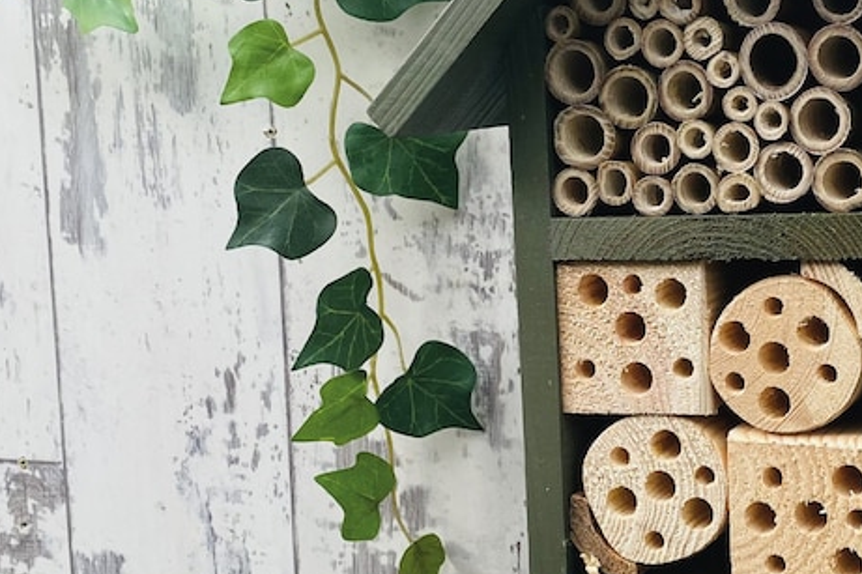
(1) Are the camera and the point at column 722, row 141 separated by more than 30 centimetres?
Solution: yes
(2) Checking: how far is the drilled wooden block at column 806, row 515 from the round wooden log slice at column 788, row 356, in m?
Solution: 0.042 metres
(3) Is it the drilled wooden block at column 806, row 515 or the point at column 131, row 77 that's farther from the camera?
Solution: the point at column 131, row 77
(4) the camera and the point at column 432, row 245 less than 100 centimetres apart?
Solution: yes
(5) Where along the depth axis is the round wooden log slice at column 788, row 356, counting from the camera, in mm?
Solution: 526 millimetres
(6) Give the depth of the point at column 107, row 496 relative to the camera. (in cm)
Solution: 70.5 centimetres
